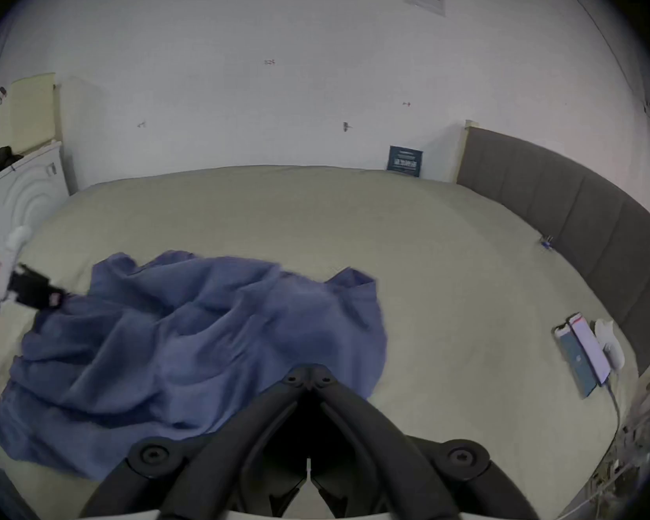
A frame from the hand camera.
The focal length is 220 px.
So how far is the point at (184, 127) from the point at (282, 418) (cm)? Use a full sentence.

The distance from the point at (184, 127) to the point at (282, 418) is 114.5 cm.

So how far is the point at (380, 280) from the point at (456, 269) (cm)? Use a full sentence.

The distance from the point at (380, 280) to the point at (456, 269) is 17.1 cm.

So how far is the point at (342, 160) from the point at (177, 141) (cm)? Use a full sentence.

The distance from the point at (342, 160) to the point at (177, 141) is 78.5 cm.

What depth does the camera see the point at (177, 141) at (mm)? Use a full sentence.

Seen from the camera, the point at (177, 141) lies at a depth of 794 mm.

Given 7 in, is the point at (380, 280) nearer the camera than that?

No

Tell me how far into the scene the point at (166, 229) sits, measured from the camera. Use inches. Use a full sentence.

The point at (166, 229) lies at roughly 15.0 in from the camera.

